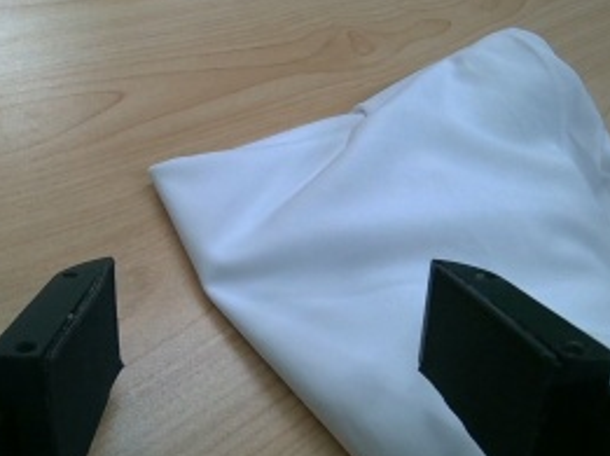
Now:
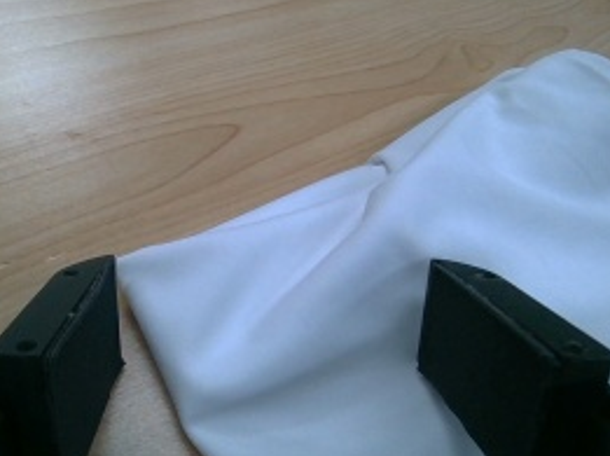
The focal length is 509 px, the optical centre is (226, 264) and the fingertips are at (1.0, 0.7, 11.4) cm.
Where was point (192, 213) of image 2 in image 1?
[68, 167]
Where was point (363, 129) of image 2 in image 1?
[241, 101]
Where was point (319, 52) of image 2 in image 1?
[210, 31]
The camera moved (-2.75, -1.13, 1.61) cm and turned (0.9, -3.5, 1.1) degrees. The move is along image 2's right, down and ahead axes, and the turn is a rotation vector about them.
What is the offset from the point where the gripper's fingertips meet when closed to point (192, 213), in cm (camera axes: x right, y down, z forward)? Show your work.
Same point in image 1: (68, 167)
Lens distortion: small
Without the rotation = (68, 167) rotated by (-0.9, 3.5, -1.1) degrees = (100, 180)
Parallax in x = 100 − 192 = -92 px
Pixels from centre = 100 − 226 = -126 px
Depth = (focal length × move right − pixels from centre × move ahead) ÷ parallax = (509 × (-2.75) − (-126) × 1.61) ÷ (-92) = (-1399.75 − (-202.86)) ÷ (-92) = -1196.89 ÷ (-92) = 13.0 cm
Right of the camera = (x − centre x) × depth ÷ focal length = (192 − 226) × 13.0 ÷ 509 = -0.9 cm
Down from the camera = (y − centre y) × depth ÷ focal length = (213 − 264) × 13.0 ÷ 509 = -1.3 cm
From the fingertips = (right, down, depth) − fingertips = (-0.9, -1.3, 13.0) − (1.0, 0.7, 11.4) = (-1.9, -2.0, 1.6) cm
Is that point where the fingertips would close? no
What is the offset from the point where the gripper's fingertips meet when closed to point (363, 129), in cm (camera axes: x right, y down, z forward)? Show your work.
Same point in image 1: (241, 101)
Lens distortion: small
Without the rotation = (241, 101) rotated by (-0.9, 3.5, -1.1) degrees = (269, 109)
Parallax in x = 269 − 363 = -94 px
Pixels from centre = 269 − 226 = 43 px
Depth = (focal length × move right − pixels from centre × move ahead) ÷ parallax = (509 × (-2.75) − 43 × 1.61) ÷ (-94) = (-1399.75 − 69.23) ÷ (-94) = -1468.98 ÷ (-94) = 15.6 cm
Right of the camera = (x − centre x) × depth ÷ focal length = (363 − 226) × 15.6 ÷ 509 = 4.2 cm
Down from the camera = (y − centre y) × depth ÷ focal length = (129 − 264) × 15.6 ÷ 509 = -4.1 cm
From the fingertips = (right, down, depth) − fingertips = (4.2, -4.1, 15.6) − (1.0, 0.7, 11.4) = (3.2, -4.8, 4.2) cm
Is that point where the fingertips would close? no
